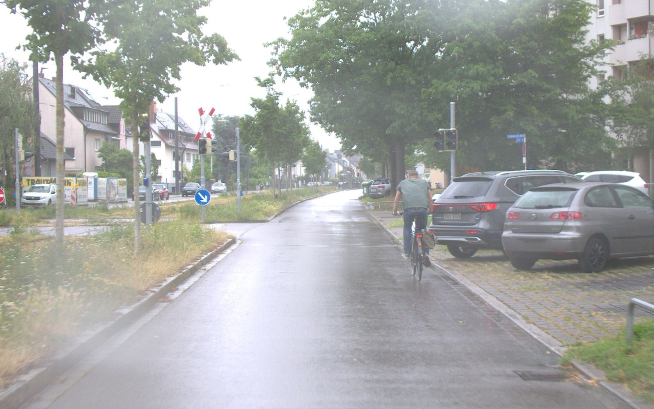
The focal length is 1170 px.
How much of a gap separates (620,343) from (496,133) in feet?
190

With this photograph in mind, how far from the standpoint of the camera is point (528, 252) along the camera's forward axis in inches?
729

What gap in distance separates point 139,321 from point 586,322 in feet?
15.6

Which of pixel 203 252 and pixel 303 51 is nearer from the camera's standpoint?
pixel 203 252

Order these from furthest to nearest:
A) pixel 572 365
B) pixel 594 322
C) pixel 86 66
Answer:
pixel 86 66, pixel 594 322, pixel 572 365

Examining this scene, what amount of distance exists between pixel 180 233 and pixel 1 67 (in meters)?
48.7

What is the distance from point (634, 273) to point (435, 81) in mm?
44651

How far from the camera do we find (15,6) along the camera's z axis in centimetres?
1451

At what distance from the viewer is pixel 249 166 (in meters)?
47.3

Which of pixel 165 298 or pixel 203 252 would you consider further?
pixel 203 252

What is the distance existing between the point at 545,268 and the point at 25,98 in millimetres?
52520

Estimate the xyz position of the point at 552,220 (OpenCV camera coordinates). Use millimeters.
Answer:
(3627, 323, 18572)

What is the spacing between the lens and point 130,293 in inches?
536

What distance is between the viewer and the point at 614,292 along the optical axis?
15342mm

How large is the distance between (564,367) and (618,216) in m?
9.18

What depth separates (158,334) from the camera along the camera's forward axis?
1138cm

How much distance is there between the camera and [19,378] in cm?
819

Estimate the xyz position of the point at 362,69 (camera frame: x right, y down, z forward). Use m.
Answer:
(1.93, -6.72, 60.37)

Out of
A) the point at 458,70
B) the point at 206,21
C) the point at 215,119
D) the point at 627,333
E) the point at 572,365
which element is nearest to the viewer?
the point at 572,365

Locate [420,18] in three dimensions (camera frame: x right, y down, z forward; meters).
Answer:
(4.71, -8.88, 57.27)

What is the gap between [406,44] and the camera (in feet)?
199

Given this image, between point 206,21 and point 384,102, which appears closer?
point 206,21

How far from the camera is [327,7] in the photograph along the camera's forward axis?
207ft
